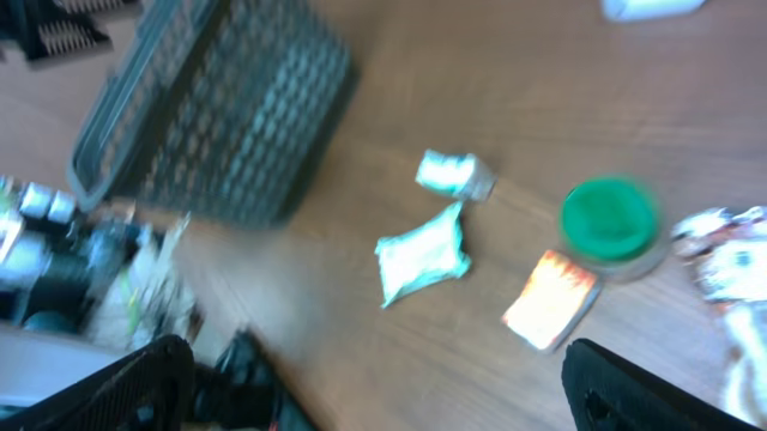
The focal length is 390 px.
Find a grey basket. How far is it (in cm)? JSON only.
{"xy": [200, 141], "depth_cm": 50.2}
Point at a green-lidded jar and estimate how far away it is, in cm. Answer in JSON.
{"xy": [611, 222], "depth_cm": 28.5}
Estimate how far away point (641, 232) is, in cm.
27.2
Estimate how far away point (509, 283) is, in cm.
40.2
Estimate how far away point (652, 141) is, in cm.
36.3
